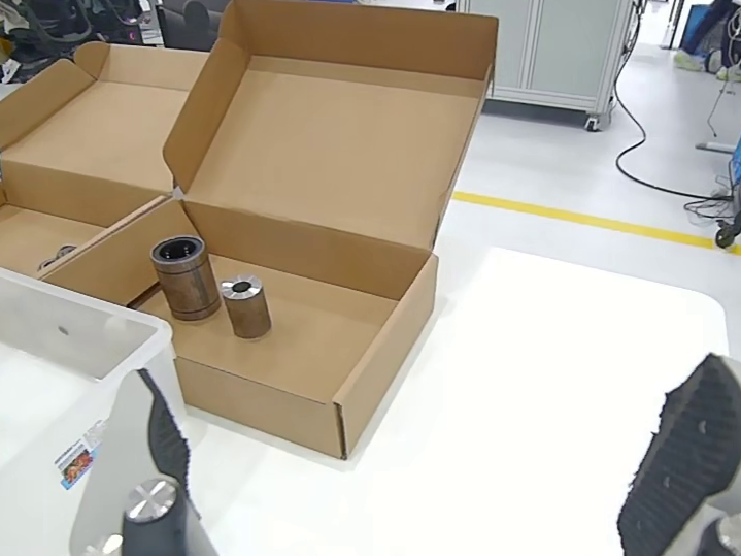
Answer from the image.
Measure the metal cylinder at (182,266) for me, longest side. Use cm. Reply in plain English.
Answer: That's around 8.3 centimeters.
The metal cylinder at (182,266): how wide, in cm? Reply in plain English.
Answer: My estimate is 4.9 centimeters.
